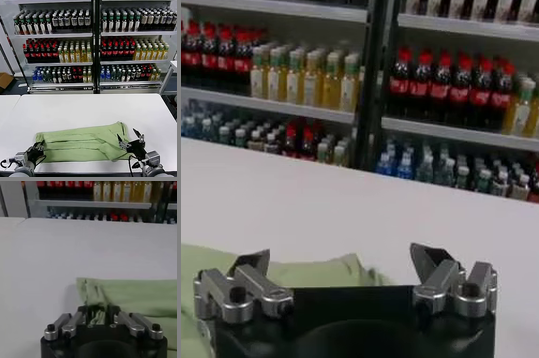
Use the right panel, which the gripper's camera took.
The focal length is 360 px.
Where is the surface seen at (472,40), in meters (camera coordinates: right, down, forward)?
(0.445, -0.550, 1.452)

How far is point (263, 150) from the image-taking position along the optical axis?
4.812 ft

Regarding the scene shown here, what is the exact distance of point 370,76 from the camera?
1.212 metres

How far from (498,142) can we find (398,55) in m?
0.479

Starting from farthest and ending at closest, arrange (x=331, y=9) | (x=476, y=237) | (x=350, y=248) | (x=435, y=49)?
(x=435, y=49), (x=331, y=9), (x=476, y=237), (x=350, y=248)

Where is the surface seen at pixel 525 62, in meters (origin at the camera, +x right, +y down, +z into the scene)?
(0.678, -0.478, 1.507)

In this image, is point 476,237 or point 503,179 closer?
point 476,237

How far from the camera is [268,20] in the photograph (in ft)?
5.022

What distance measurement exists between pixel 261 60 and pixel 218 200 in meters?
1.002

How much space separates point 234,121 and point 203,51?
327 mm

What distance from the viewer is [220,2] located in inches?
50.21

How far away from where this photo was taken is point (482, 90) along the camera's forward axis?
128.3 cm

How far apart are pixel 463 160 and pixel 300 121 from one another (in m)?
0.718

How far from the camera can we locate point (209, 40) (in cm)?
136.1

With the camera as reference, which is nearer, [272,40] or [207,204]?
[207,204]

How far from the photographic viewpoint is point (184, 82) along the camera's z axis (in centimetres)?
143.1

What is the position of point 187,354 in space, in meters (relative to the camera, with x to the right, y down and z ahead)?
(-0.143, 0.146, 0.284)

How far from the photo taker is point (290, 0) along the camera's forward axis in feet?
4.177

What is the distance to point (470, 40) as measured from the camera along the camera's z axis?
4.764 feet

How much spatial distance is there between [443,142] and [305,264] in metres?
1.256

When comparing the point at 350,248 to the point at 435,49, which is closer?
the point at 350,248

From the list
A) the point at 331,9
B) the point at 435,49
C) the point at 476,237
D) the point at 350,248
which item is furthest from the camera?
the point at 435,49

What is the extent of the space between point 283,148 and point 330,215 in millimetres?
1005
